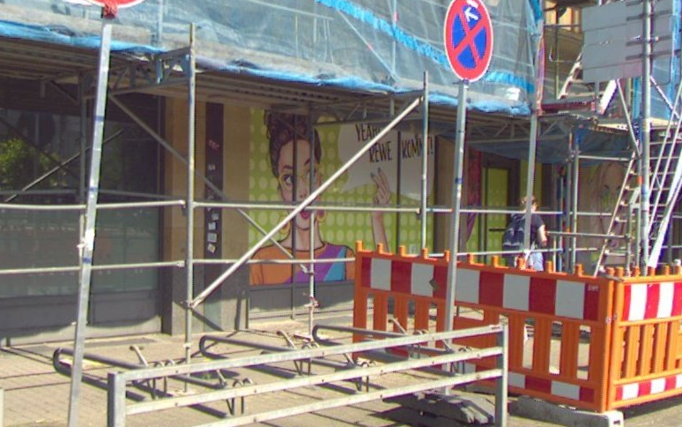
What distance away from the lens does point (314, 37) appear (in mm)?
8269

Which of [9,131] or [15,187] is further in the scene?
[9,131]

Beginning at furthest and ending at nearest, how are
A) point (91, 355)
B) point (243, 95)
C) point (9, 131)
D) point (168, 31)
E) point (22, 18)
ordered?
point (243, 95)
point (9, 131)
point (91, 355)
point (168, 31)
point (22, 18)

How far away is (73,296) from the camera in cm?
871

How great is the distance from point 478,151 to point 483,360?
6.30 meters

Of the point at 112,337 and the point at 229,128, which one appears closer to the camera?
the point at 112,337

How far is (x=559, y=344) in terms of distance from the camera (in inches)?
406

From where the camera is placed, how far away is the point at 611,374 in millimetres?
8685

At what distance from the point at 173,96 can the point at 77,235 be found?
1.86 meters

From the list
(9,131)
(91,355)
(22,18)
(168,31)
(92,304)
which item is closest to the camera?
(22,18)

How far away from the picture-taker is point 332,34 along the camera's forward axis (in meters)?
8.42

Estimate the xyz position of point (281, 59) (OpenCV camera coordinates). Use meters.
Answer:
(-0.56, -1.34, 7.99)

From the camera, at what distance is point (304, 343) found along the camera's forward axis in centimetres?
945

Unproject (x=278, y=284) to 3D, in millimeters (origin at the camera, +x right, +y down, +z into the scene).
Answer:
(-805, 862, 11064)

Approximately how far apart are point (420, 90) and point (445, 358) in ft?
8.40

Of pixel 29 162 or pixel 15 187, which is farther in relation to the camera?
pixel 29 162

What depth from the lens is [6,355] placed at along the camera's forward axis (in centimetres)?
748

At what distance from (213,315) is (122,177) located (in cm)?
188

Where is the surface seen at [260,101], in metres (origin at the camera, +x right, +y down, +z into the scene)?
(-0.95, -1.24, 10.14)

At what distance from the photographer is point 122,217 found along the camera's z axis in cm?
924

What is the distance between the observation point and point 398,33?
9.23m

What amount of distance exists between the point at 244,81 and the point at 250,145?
2243mm

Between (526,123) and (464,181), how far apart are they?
1215 mm
